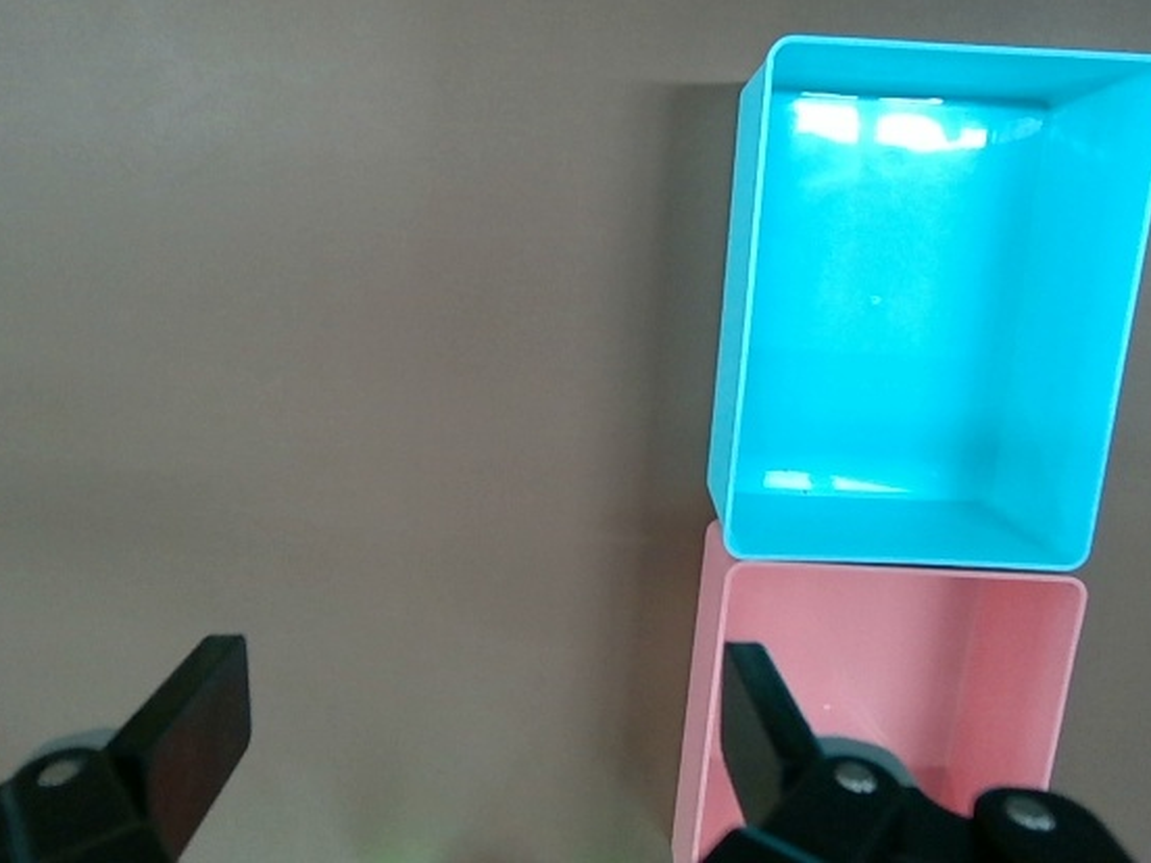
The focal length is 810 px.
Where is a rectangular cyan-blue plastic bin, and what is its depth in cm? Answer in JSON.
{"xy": [941, 215], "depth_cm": 57.6}
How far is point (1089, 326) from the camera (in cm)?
51.9
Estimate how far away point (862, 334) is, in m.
0.59
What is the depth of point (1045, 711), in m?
0.55
